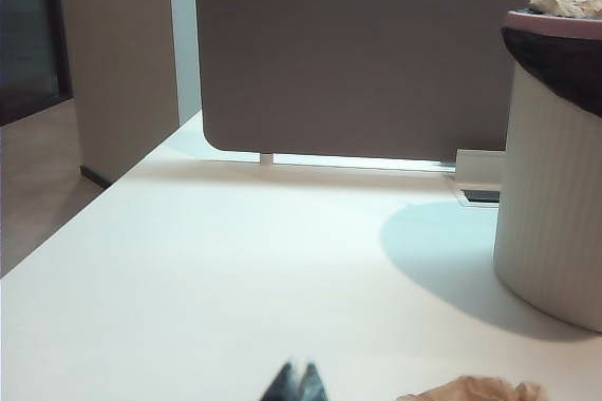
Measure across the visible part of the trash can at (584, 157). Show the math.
Real size: about 25.9 cm
Opposite edges: (584, 20), (584, 326)
Size in pixels = 326 - 20 = 306 px
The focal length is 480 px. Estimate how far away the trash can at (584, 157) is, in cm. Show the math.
Depth = focal length * real size / size in pixels = 480 * 25.9 / 306 = 40.6 cm
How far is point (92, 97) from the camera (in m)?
2.409
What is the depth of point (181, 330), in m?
0.397
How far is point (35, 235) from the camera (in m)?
2.040
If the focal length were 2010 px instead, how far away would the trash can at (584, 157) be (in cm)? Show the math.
Depth = focal length * real size / size in pixels = 2010 * 25.9 / 306 = 170.1 cm
